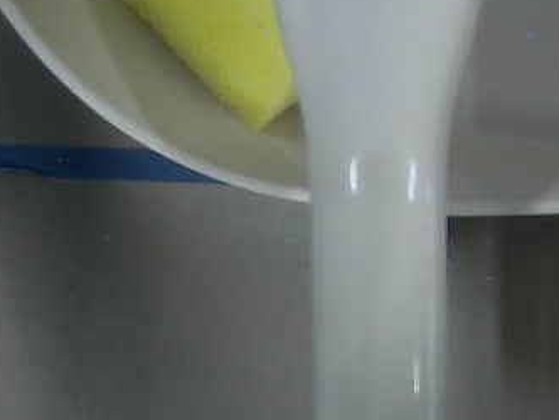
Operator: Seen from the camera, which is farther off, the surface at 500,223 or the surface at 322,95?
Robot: The more distant is the surface at 500,223.
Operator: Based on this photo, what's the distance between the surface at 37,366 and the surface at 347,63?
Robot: Approximately 18.6 cm.
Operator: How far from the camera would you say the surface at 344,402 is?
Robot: It's roughly 12.9 cm from the lens.
